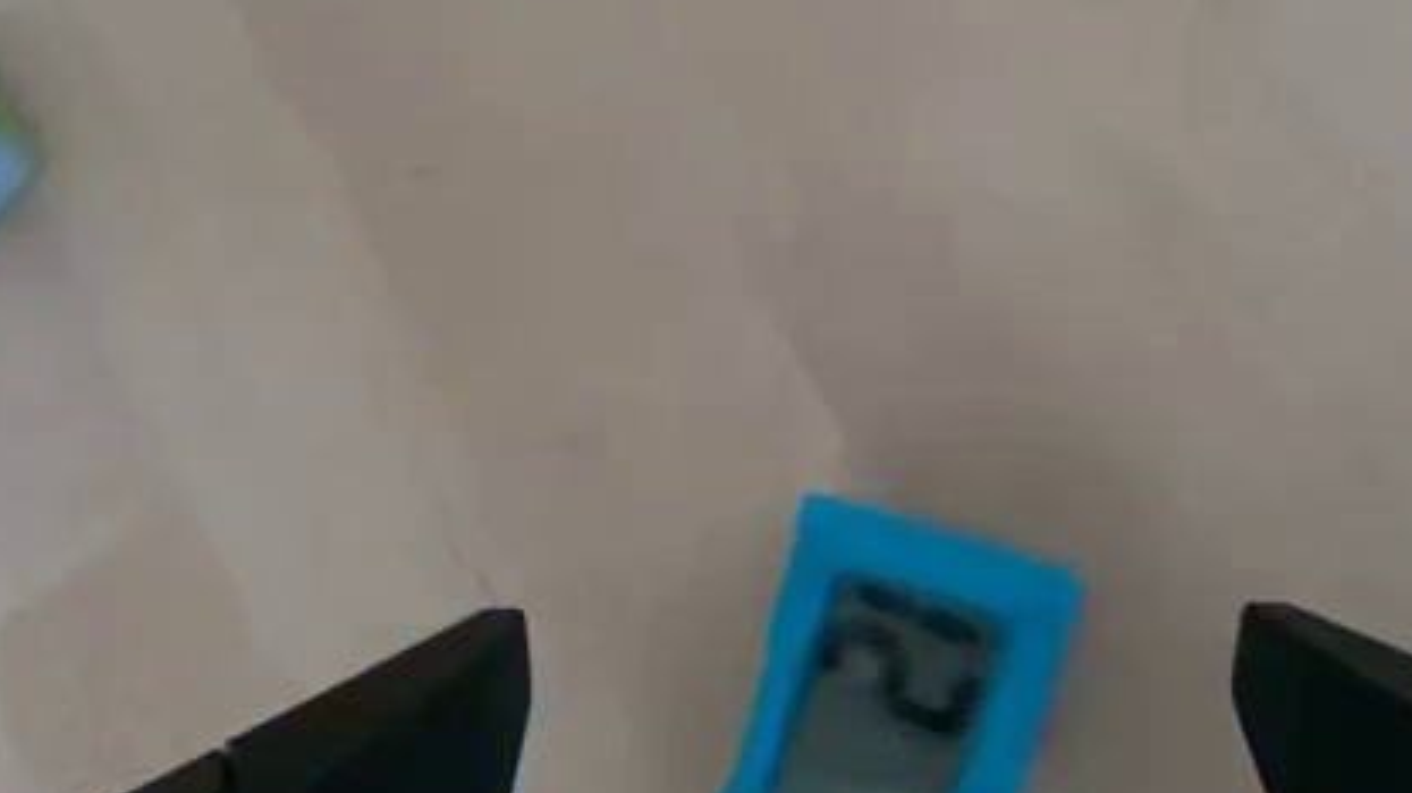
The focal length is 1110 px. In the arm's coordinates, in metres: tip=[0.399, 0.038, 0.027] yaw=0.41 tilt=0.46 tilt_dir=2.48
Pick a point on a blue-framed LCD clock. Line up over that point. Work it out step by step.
Blue-framed LCD clock: pixel (920, 627)
Spot straight below the gripper: (926, 629)
Gap right in the picture ≈ -0.001 m
Gap up in the picture ≈ 0.000 m
Picture right, in the arm's axes = (cos(yaw), sin(yaw)) = (cos(0.41), sin(0.41)) = (0.917, 0.399)
Picture up, in the arm's axes = (-sin(yaw), cos(yaw)) = (-0.399, 0.917)
Move = gap right × picture right + gap up × picture up = -0.001 × (0.917, 0.399) + 0.000 × (-0.399, 0.917) = (-0.001, 0.000) m
New position = tip + move = (0.399, 0.038) + (-0.001, 0.000) = (0.398, 0.038) m
Length of the move = √((-0.001)² + 0.000²) = 0.001 m
Lined up to begin with (within 0.02 m)? 0.001 < 0.02, so yes
